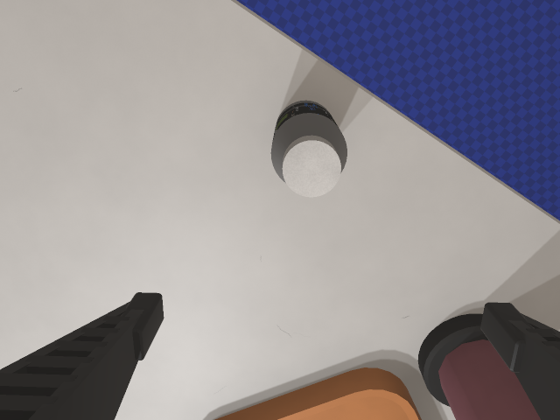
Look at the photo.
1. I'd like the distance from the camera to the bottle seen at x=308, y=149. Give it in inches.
8.6
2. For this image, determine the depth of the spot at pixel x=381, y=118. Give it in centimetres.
32.2
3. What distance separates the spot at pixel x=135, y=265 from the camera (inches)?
14.5
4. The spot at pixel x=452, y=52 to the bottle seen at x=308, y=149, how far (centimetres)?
97.7
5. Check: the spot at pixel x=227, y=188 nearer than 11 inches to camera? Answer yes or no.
no
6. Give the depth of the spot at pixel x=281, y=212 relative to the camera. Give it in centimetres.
34.9
